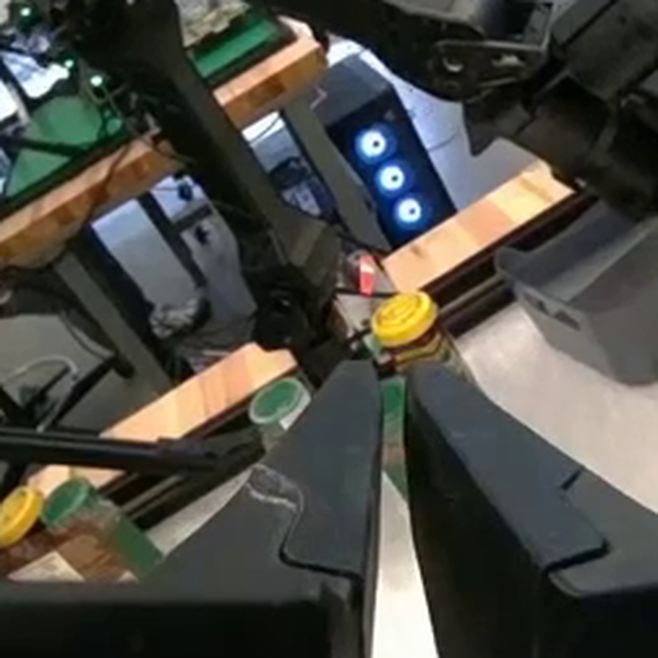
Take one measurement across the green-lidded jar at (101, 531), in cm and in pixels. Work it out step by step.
True size ~ 5.0 cm
Opposite edges: (71, 563), (120, 513)
Apparent size = sqrt((120 - 71)**2 + (563 - 513)**2) = 70 px
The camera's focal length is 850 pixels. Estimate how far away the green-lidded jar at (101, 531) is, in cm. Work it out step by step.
Distance from the camera = focal length * true size / apparent size = 850 * 5.0 / 70 = 60.7 cm
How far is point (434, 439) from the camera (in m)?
0.09
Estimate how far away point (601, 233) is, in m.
0.69
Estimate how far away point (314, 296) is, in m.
0.68
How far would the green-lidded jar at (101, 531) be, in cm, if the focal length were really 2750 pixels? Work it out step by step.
Distance from the camera = focal length * true size / apparent size = 2750 * 5.0 / 70 = 196.4 cm
